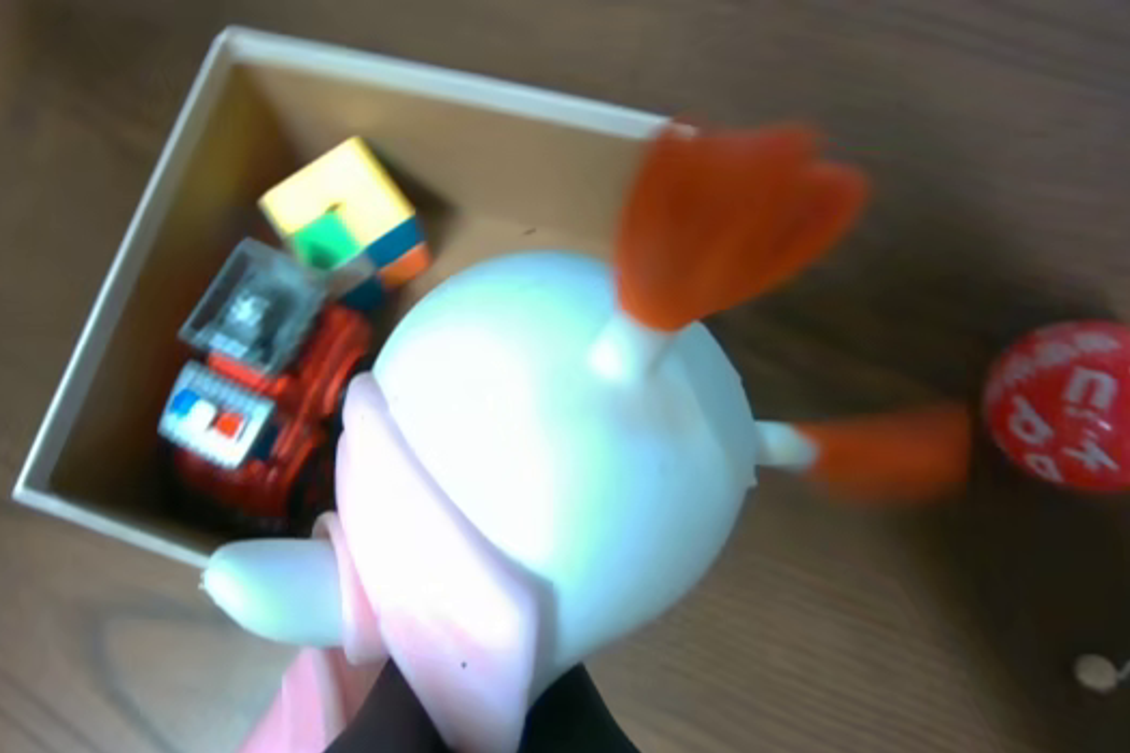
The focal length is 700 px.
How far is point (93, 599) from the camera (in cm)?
31.6
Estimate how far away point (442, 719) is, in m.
0.064
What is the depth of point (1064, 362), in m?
0.248
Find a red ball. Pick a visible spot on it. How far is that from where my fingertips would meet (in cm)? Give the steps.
Where the fingertips would meet: pixel (476, 640), depth ≈ 9.5 cm
Red ball: pixel (1079, 379), depth ≈ 24.3 cm
Forward = object depth - fingertip depth = 24.3 - 9.5 = 14.8 cm
Right of the fingertips ≈ 21.1 cm
Down from the fingertips ≈ -3.6 cm
Distance = sqrt(forward^2 + right^2 + down^2) = sqrt(14.8^2 + 21.1^2 + (-3.6)^2) = 26.0 cm
